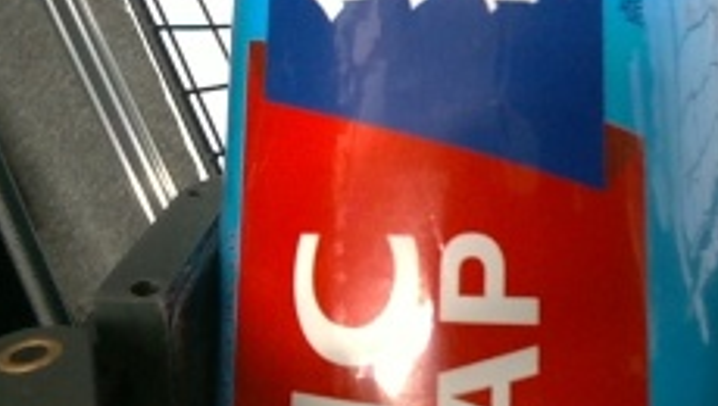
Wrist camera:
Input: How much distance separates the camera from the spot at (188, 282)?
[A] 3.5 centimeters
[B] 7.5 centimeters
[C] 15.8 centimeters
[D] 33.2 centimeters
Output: [B]
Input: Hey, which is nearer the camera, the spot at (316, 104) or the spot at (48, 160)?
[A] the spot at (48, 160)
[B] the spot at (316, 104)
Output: [B]
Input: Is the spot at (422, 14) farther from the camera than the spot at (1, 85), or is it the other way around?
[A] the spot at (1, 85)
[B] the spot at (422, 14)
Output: [A]
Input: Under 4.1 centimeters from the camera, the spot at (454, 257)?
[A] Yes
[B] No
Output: [B]
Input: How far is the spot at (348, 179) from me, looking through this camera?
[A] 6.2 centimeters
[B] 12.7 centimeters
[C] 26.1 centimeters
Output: [A]
